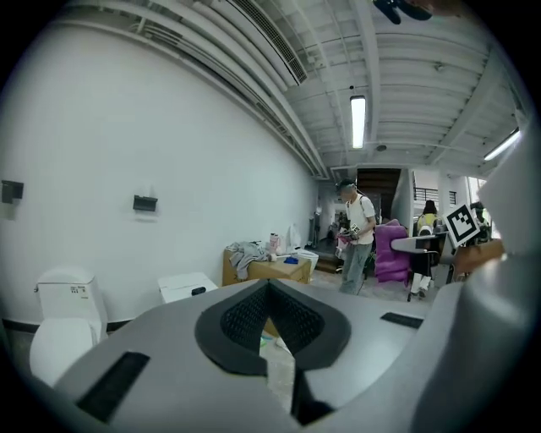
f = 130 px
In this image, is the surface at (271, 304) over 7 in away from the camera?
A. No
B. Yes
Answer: A. No
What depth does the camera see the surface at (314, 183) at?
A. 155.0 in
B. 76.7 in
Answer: A. 155.0 in
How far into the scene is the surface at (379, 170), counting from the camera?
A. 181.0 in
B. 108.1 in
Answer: B. 108.1 in
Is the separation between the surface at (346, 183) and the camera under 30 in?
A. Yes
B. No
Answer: B. No
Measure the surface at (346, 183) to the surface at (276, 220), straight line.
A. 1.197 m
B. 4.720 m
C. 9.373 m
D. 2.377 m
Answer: A. 1.197 m
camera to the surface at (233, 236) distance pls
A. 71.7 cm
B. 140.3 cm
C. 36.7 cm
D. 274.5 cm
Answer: B. 140.3 cm
